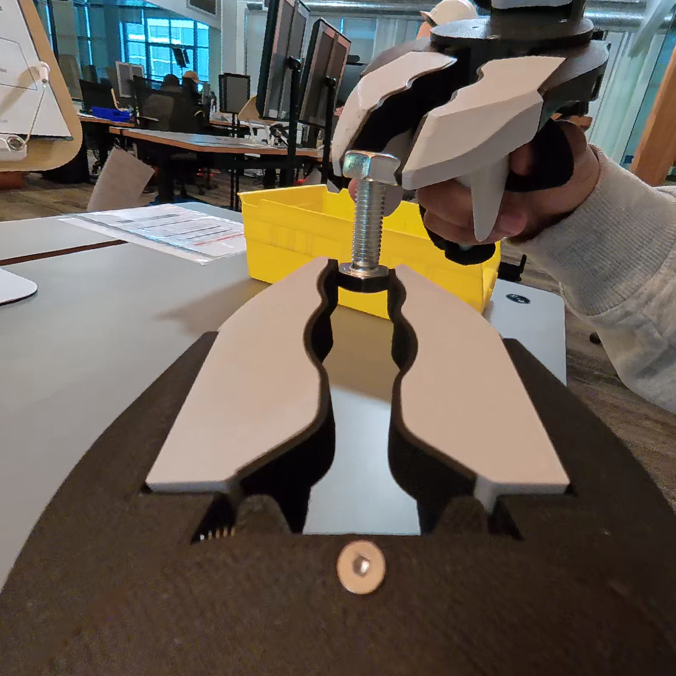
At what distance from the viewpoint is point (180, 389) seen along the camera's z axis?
85 mm

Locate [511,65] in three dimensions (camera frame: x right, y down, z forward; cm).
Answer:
(6.8, -10.5, 13.7)

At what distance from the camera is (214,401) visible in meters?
0.082

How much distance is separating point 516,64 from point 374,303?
1.018 feet

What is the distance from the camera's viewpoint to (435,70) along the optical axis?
0.477 ft

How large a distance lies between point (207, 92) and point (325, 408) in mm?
5082

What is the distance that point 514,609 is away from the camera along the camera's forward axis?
49 mm

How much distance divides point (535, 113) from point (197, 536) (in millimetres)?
144

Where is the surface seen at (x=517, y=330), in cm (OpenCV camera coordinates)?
(21.5, -1.2, 45.7)

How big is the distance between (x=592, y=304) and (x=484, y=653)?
0.789ft

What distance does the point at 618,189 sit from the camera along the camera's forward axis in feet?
0.669

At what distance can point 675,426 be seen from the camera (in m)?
1.561

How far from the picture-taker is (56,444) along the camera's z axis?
0.253 metres

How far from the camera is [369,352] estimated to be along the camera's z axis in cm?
38.1

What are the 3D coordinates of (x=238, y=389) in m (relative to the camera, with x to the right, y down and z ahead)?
(-0.019, 0.009, 0.084)

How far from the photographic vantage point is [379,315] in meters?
0.445
